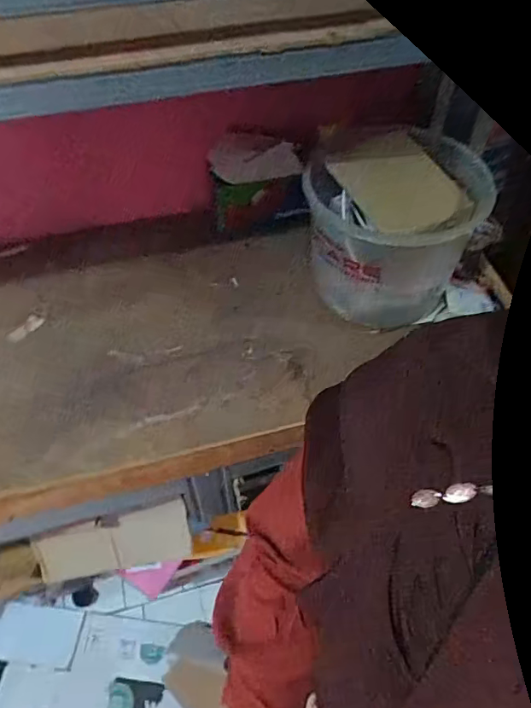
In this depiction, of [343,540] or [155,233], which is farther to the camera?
[155,233]

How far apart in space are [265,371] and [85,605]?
0.881 m

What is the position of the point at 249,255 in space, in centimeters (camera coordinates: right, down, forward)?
(-2.8, -17.4, 92.0)

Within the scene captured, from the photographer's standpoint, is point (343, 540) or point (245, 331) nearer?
point (343, 540)

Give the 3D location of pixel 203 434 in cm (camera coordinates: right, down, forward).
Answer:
(-8.9, 11.6, 75.1)

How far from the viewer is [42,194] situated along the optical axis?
2.885 ft

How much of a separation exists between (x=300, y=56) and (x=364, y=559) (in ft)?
1.558

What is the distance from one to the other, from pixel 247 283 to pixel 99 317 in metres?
0.259

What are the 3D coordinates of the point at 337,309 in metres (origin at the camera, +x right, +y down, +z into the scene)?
(0.113, -0.070, 0.817)

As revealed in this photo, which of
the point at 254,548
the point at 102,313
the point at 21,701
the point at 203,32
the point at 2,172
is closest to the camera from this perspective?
the point at 254,548

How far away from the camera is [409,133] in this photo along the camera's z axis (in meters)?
0.874

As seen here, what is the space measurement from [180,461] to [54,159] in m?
0.487

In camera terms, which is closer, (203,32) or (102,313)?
(203,32)

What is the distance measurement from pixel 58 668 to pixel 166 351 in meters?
0.899

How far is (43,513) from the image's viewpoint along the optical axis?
68.3 cm

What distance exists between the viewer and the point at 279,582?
17.01 inches

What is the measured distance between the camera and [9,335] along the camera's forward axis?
826 millimetres

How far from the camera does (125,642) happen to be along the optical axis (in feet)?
4.135

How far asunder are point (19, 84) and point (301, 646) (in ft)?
1.767

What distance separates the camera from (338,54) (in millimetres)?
534

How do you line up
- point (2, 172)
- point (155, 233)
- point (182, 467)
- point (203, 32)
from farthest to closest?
point (155, 233) → point (2, 172) → point (182, 467) → point (203, 32)

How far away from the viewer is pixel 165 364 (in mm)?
813

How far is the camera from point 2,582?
89.6 cm
